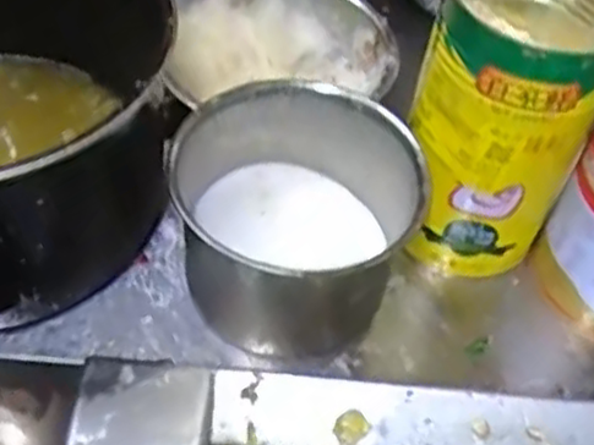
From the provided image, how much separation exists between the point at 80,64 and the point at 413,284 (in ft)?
0.913

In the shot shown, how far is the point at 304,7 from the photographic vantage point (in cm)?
60.1

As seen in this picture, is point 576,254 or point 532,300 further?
point 532,300

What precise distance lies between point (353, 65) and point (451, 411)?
26.0 cm

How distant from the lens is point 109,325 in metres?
0.509

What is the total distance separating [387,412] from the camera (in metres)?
0.471

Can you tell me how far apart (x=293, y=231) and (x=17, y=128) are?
0.195 m

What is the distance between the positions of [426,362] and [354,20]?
24.9 centimetres

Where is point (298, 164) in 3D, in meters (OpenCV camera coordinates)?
(0.001, -0.036, 0.528)

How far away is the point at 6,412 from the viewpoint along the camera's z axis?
3.704ft

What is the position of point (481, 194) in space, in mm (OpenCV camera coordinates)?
(103, -15, 471)

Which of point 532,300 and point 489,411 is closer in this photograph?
point 489,411

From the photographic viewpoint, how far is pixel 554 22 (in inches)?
18.68

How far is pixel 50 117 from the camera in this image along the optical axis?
0.558 meters

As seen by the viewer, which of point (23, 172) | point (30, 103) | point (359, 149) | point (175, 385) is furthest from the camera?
point (30, 103)

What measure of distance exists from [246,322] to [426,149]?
0.461 ft

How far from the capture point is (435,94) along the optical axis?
17.78 inches

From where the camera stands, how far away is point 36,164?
39.1 cm

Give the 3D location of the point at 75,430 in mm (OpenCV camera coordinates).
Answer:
(-114, 107, 439)

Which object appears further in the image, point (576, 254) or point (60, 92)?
point (60, 92)

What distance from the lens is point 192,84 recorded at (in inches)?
22.14

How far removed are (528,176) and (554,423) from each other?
0.138 meters

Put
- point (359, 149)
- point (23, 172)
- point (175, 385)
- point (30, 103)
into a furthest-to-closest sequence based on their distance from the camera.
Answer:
point (30, 103)
point (359, 149)
point (175, 385)
point (23, 172)
